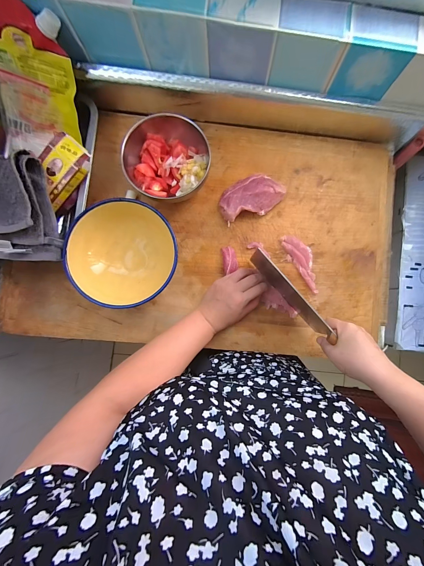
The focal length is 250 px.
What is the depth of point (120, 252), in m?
0.391
